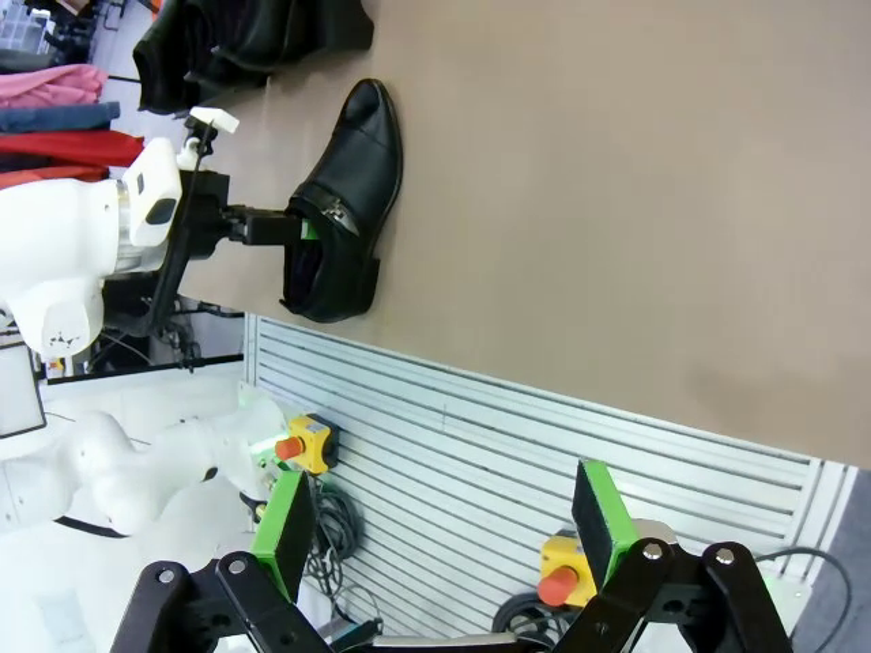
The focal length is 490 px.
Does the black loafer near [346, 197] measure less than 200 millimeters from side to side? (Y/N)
Y
